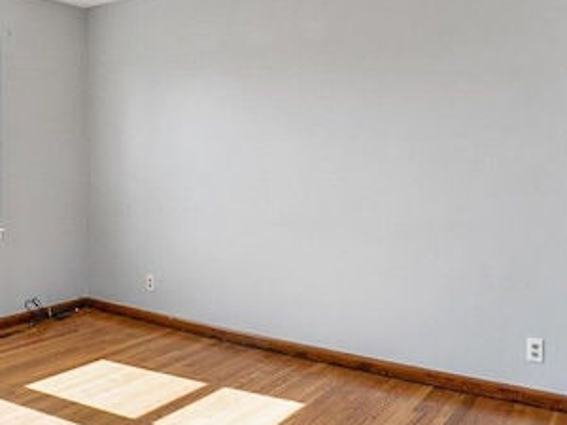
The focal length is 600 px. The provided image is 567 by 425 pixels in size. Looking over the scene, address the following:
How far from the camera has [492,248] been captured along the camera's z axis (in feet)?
10.6

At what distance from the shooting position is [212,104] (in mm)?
4235

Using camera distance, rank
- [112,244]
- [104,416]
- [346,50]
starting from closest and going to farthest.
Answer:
1. [104,416]
2. [346,50]
3. [112,244]

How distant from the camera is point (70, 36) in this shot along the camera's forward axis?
15.8ft

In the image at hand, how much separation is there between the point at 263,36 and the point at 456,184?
1.61 meters

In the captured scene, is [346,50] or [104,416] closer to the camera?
[104,416]

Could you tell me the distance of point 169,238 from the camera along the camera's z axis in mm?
4566

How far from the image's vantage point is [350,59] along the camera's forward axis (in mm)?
3581

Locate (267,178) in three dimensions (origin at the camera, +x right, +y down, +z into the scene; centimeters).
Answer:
(-11, -24, 402)

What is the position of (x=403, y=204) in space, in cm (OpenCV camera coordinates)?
(68, -6, 349)

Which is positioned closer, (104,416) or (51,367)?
(104,416)

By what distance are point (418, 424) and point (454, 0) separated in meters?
2.18

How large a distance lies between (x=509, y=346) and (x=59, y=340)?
289 cm

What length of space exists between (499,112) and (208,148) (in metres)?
2.03

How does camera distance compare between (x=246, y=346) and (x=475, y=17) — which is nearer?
(x=475, y=17)

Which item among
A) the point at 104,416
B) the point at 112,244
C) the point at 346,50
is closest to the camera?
the point at 104,416

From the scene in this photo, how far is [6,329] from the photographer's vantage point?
14.6 feet

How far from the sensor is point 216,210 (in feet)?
14.1

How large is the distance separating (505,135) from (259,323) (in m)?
2.03

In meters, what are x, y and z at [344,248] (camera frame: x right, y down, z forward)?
(0.37, 0.20, 3.73)

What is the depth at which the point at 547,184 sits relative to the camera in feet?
10.1

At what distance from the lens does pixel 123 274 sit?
488 centimetres

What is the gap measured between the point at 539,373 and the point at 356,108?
170cm
